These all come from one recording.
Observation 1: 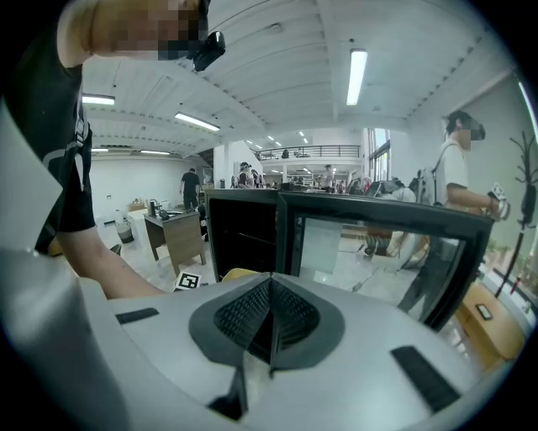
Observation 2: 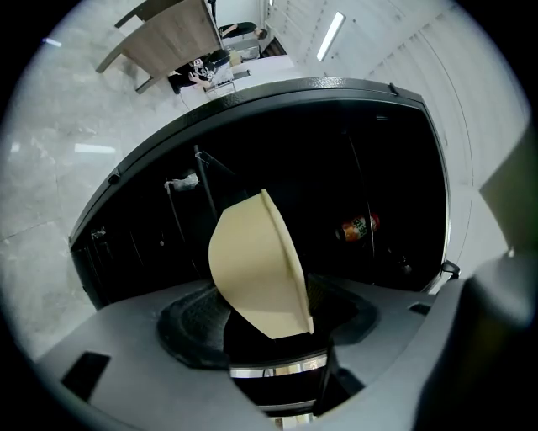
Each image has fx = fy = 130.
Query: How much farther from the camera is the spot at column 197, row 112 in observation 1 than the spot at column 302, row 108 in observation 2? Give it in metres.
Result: 2.07 metres
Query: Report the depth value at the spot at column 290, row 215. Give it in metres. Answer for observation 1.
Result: Approximately 0.22 metres
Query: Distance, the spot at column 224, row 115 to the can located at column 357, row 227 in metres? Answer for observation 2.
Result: Approximately 0.33 metres
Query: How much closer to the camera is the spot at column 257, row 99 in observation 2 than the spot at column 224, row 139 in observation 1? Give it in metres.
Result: 3.52 metres
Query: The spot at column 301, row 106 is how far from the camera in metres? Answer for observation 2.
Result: Approximately 0.09 metres
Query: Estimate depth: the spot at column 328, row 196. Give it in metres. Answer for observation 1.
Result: Approximately 0.17 metres
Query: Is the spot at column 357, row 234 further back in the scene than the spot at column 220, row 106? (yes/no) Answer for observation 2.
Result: Yes
